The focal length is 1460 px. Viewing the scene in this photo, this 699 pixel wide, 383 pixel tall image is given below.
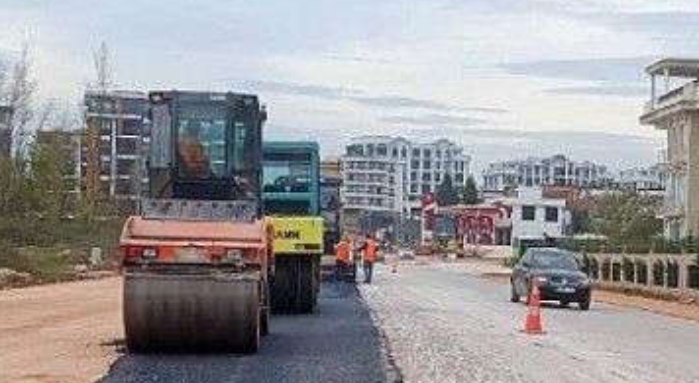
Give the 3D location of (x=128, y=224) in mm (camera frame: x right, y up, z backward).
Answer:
(-2811, -425, -18537)

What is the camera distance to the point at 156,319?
18.2 m

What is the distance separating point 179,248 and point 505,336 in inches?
297

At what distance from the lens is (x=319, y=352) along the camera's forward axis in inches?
767

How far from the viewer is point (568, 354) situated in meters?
20.8

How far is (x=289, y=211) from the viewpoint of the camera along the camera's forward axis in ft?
96.3

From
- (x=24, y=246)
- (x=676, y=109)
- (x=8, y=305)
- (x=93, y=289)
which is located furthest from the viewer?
(x=676, y=109)

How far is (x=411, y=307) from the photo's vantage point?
108ft

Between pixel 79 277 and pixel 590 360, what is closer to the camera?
pixel 590 360

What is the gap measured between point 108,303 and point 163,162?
13.0 m

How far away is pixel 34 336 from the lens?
22.6 m

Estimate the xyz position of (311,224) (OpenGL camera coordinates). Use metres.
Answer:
(-0.75, -0.65, -28.37)

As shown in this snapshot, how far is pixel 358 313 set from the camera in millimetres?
29576

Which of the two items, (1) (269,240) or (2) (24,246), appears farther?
(2) (24,246)

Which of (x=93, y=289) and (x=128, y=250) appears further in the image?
(x=93, y=289)

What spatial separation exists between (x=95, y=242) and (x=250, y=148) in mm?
45040

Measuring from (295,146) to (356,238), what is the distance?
89.0 ft

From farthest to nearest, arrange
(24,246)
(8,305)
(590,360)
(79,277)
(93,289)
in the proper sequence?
(24,246) → (79,277) → (93,289) → (8,305) → (590,360)

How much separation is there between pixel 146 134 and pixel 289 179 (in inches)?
380

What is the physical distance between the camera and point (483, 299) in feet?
132

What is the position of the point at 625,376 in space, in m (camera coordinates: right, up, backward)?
(3.39, -2.27, -17.92)

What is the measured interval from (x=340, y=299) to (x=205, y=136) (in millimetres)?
15876

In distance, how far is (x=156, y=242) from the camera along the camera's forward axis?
18.1 metres
